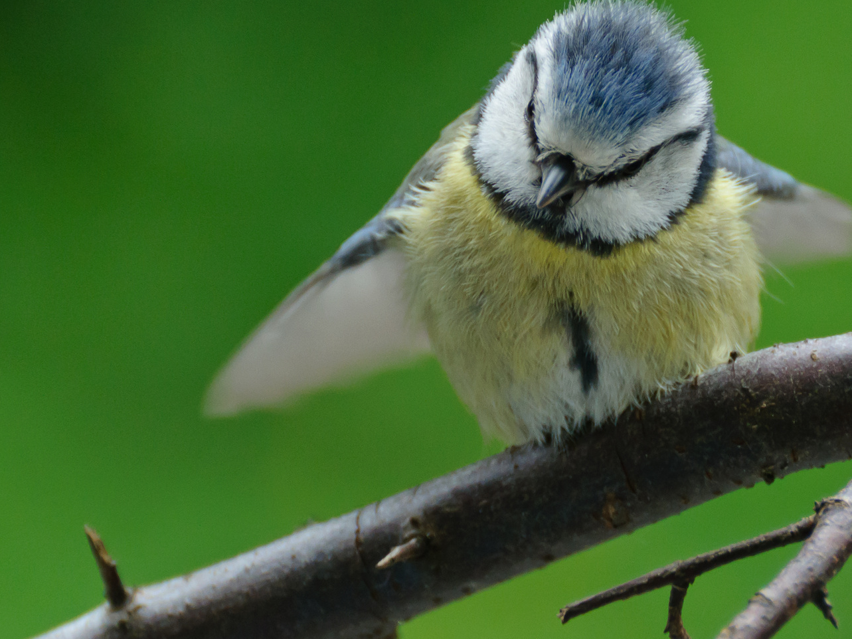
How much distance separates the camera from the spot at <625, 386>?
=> 21.1 centimetres
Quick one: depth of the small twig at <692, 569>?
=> 16.5 centimetres
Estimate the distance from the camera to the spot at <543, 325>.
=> 21.3 centimetres
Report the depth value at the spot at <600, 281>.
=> 20.9 centimetres
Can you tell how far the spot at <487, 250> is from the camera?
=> 21.7 centimetres
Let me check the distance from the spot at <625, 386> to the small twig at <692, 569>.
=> 5.2 centimetres
